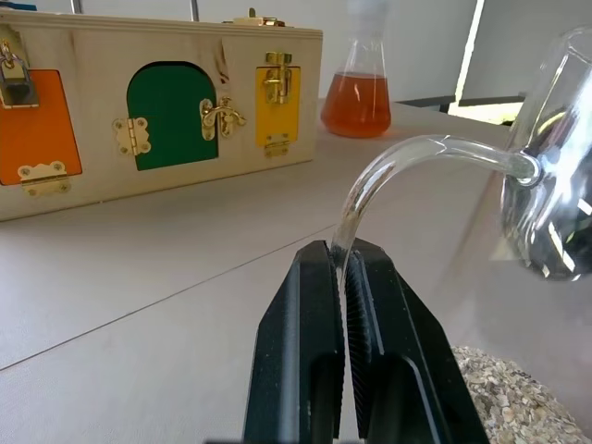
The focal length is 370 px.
**Pick the nearer of point [182, 110] and point [142, 283].**
point [142, 283]

**What's farther from the viewpoint: point [79, 260] or point [297, 44]?**
point [297, 44]

**How far away does point [236, 70] sit from the point where this was shot in cm? Roughly is fine. Digits only.**
28

**Between point [4, 149] and point [402, 147], which is further from where the shot was taken?**
point [4, 149]

